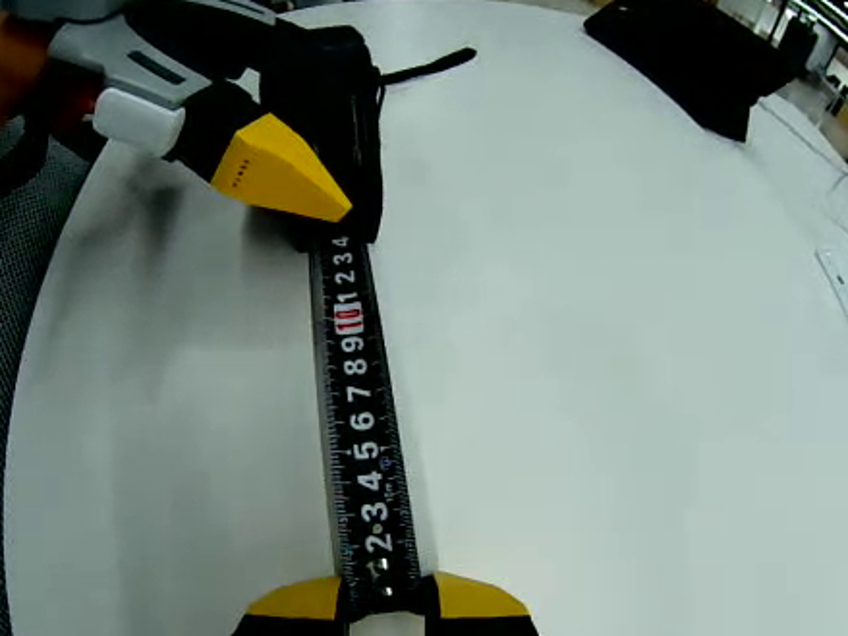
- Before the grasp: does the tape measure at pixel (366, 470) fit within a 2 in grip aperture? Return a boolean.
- true
